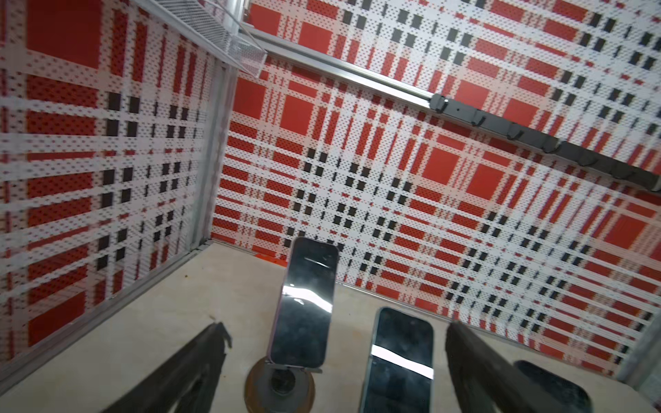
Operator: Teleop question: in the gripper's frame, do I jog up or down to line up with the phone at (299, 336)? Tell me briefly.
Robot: It's down.
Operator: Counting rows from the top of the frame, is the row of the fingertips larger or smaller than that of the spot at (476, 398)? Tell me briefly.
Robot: The row number is smaller for the fingertips.
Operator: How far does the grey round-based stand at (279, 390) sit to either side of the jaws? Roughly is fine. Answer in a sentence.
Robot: The off-center distance of the grey round-based stand from the gripper centerline is 3in to the left.
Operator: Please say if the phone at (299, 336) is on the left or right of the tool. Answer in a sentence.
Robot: To center on the phone at (299, 336), the arm must translate left.
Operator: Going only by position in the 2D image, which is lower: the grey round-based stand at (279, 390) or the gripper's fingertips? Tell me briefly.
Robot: The grey round-based stand at (279, 390) is lower in the 2D image.
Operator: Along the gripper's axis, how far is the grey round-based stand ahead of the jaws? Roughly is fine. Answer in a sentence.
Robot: Looking down the gripper's axis, the fingertips are behind the grey round-based stand by 4in.
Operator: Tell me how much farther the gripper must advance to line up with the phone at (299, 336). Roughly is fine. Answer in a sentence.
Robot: Only counting the approach direction, the phone at (299, 336) is forward of the fingertip plane by 5in.
